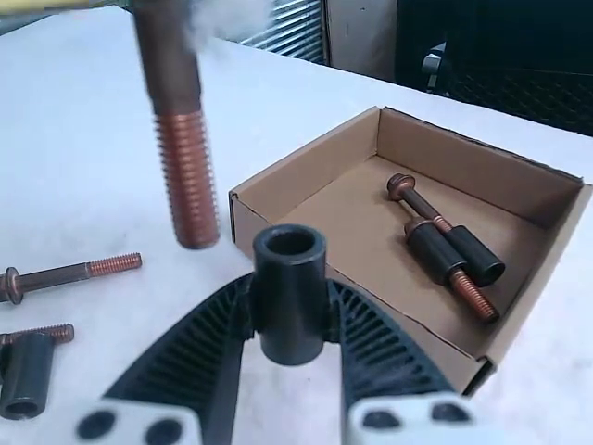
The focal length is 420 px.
width of the black sleeve at <289, 295> in scene	0.022 m
the black sleeve at <289, 295> real-world length	0.043 m
distance camera to the black sleeve at <289, 295>	0.114 m
measured depth of the loose bolt at <72, 272>	0.232 m
